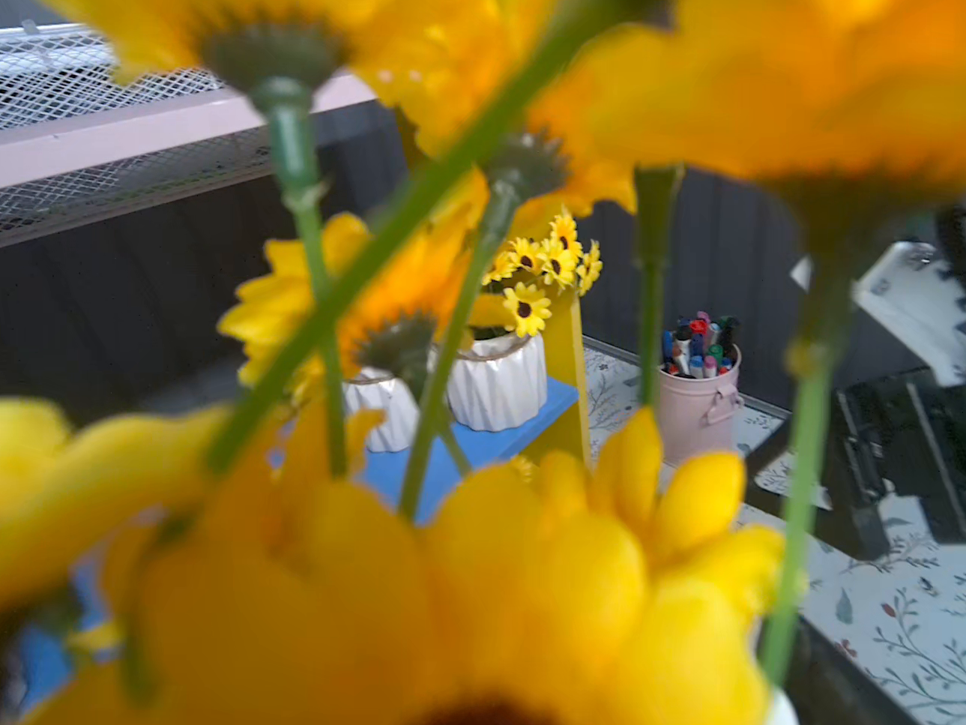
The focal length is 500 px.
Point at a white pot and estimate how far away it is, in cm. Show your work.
Pixel: (500, 372)
Endpoints: (492, 339), (500, 430)
Apparent size = √((500 − 492)² + (430 − 339)²) = 91 px
Actual size ≈ 7.7 cm
Depth = focal length × actual size ÷ apparent size = 500 × 7.7 ÷ 91 = 42.3 cm
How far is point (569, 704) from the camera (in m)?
0.049
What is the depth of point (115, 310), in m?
0.475
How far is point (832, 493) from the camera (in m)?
0.224
